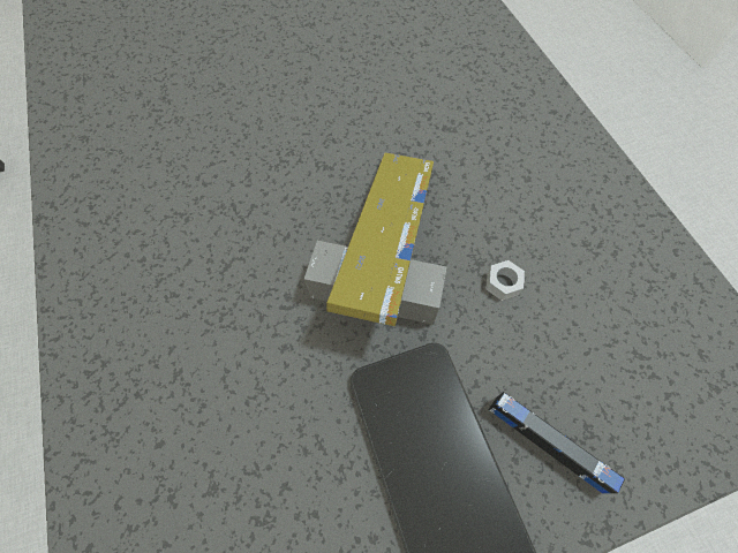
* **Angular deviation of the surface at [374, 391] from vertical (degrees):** 90
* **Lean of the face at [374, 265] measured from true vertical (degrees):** 73
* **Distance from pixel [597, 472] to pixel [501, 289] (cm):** 14
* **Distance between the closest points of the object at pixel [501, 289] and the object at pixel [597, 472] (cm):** 8
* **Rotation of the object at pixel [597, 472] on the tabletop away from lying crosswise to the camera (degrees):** 38
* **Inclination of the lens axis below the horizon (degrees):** 64
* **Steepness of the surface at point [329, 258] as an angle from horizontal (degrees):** 0
